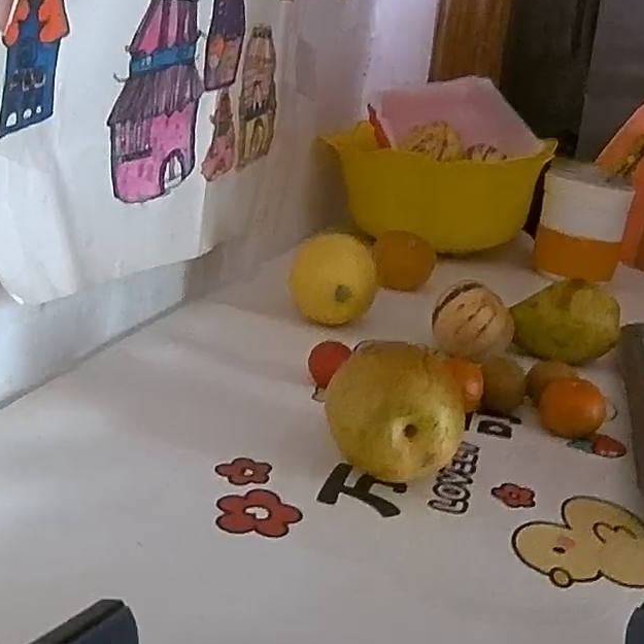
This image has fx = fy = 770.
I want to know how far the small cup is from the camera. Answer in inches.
24.6in

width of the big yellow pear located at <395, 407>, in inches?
2.0in

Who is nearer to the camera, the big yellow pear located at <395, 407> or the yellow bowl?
the big yellow pear

